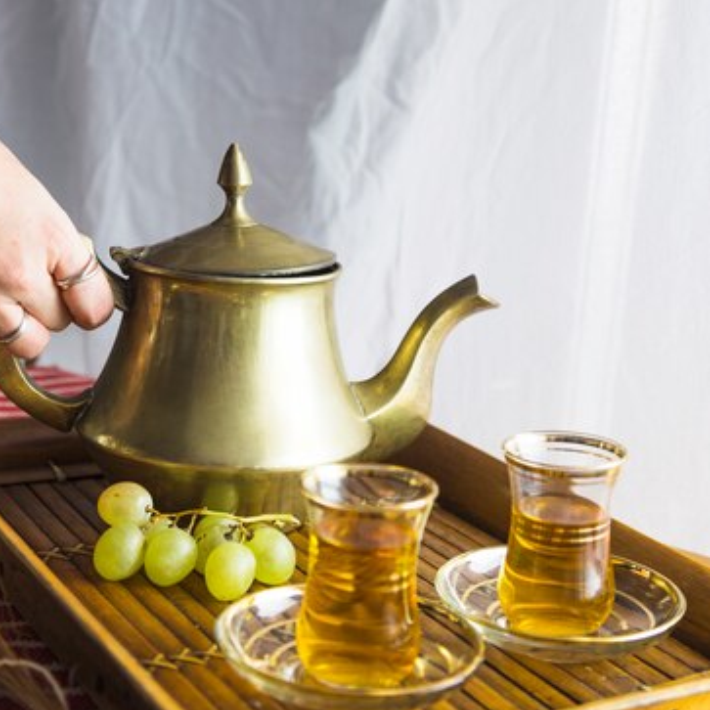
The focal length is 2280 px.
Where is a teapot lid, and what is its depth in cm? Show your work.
Pixel: (235, 239)
Edge pixels: (132, 251), (335, 257)
Span in the image = √((335 − 132)² + (257 − 251)²) = 203 px
True span ≈ 9.7 cm
Depth = focal length × true span / span in the image = 2280 × 9.7 / 203 = 108.9 cm
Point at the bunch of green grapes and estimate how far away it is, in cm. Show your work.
Pixel: (190, 544)
Edge pixels: (104, 531), (296, 560)
Span in the image = √((296 − 104)² + (560 − 531)²) = 194 px
True span ≈ 8.8 cm
Depth = focal length × true span / span in the image = 2280 × 8.8 / 194 = 103.4 cm
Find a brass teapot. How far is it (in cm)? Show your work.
Pixel: (235, 368)
Edge pixels: (4, 392), (493, 306)
Span in the image = √((493 − 4)² + (392 − 306)²) = 497 px
True span ≈ 23.4 cm
Depth = focal length × true span / span in the image = 2280 × 23.4 / 497 = 107.3 cm
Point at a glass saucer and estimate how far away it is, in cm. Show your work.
Pixel: (288, 679)
Edge pixels: (218, 642), (474, 669)
Span in the image = √((474 − 218)² + (669 − 642)²) = 257 px
True span ≈ 10.7 cm
Depth = focal length × true span / span in the image = 2280 × 10.7 / 257 = 94.9 cm
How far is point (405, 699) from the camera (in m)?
0.891
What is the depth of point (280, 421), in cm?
106.4
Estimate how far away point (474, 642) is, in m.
0.950
